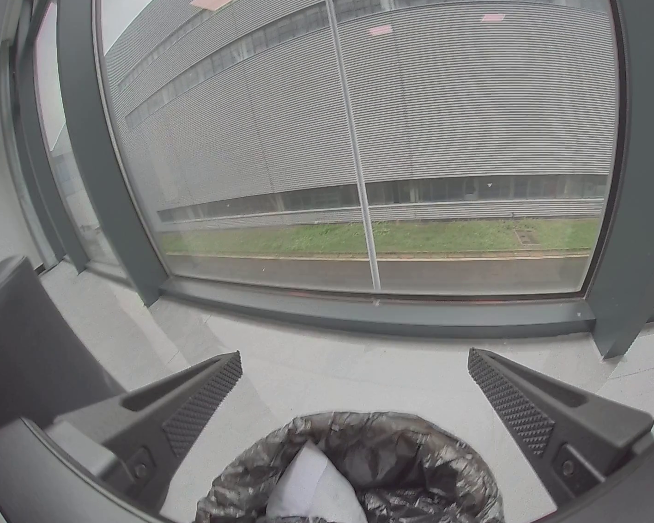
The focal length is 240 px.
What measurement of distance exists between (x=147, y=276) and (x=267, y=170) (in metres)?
0.732

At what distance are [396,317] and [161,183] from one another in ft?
2.679

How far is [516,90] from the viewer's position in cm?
26.1

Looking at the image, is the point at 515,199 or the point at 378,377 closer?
the point at 515,199

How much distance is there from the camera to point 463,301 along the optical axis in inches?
20.43

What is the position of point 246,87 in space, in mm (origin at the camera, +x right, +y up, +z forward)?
(-180, 363, 424)

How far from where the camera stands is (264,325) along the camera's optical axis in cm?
66.8

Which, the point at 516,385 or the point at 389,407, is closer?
the point at 516,385

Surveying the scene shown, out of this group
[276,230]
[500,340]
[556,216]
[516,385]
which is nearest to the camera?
[516,385]

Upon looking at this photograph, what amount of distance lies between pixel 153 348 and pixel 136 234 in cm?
43.0

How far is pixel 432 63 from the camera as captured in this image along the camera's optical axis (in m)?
0.292

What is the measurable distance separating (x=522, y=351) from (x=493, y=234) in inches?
10.44

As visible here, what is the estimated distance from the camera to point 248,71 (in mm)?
403

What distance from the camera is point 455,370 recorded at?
438mm

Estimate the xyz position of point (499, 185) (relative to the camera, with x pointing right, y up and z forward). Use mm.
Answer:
(315, 134, 359)

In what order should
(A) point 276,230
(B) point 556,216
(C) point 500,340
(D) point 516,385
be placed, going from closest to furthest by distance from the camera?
1. (D) point 516,385
2. (B) point 556,216
3. (C) point 500,340
4. (A) point 276,230

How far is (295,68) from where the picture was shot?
0.371 metres

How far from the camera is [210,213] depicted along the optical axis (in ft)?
2.205

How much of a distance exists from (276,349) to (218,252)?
1.227ft

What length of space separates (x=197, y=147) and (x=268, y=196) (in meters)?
0.248

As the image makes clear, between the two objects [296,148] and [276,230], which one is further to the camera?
[276,230]

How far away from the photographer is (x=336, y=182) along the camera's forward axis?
1.569 ft

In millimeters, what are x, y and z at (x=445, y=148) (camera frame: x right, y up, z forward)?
(208, 198, 364)
